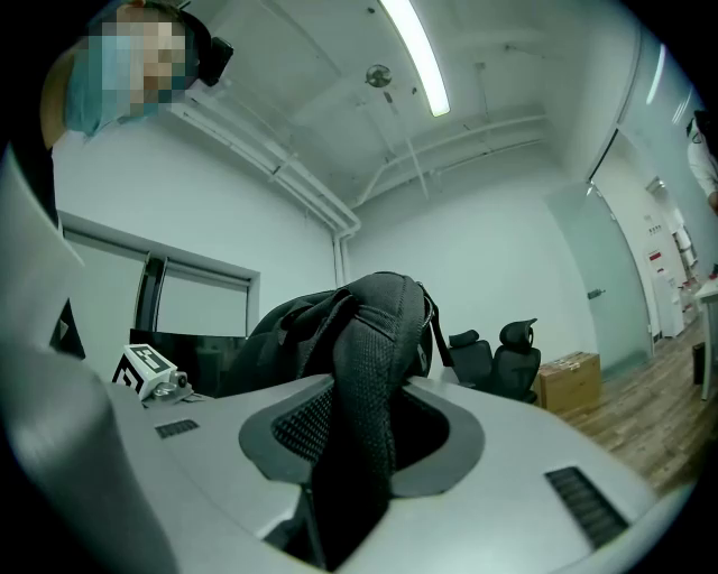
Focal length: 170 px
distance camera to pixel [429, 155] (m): 2.09
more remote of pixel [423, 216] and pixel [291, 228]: pixel [423, 216]
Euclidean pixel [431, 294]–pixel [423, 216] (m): 1.21
